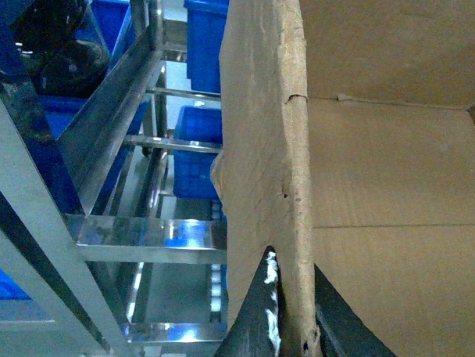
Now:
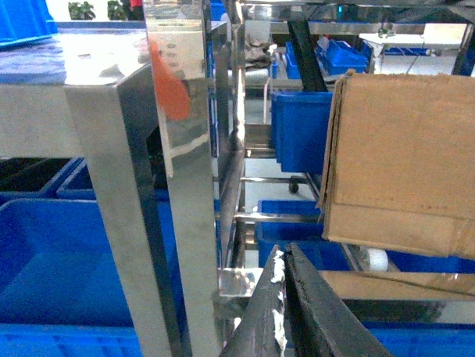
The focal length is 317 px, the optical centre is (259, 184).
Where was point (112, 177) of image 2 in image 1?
out of view
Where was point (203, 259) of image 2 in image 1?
[47, 217]
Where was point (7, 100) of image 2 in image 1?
out of view
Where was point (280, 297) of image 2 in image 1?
on the gripper
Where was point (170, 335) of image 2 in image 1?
[38, 269]
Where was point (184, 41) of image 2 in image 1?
out of view
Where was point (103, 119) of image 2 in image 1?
out of view
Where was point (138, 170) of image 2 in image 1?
out of view
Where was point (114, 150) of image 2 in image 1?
out of view
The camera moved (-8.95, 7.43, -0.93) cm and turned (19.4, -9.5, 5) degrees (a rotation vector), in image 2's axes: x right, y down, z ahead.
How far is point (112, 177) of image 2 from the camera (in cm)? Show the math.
Same point in image 1: out of view, so can't triangulate
Depth by eye ≈ 25.7 cm
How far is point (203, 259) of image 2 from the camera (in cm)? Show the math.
Same point in image 1: (47, 217)
Lens distortion: small
With the camera's turn undone = (47, 217) rotated by (-19.4, 9.5, -5) degrees = (107, 342)
Parallax in x = 107 - 203 = -96 px
Pixels from centre = 107 - 259 = -152 px
Depth = (focal length × move right - pixels from centre × move ahead) / parallax = (317 × (-8.95) - (-152) × (-0.93)) / (-96) = (-2837.15 - 141.36) / (-96) = -2978.51 / (-96) = 31.0 cm
